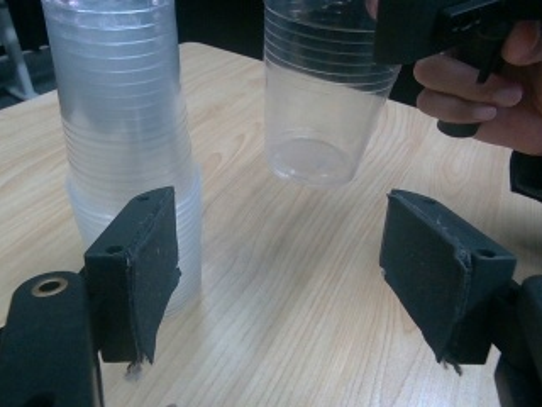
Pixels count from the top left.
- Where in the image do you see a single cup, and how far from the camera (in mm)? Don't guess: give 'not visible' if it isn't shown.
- (320,102), 155mm
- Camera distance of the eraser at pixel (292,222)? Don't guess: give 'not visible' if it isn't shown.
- not visible
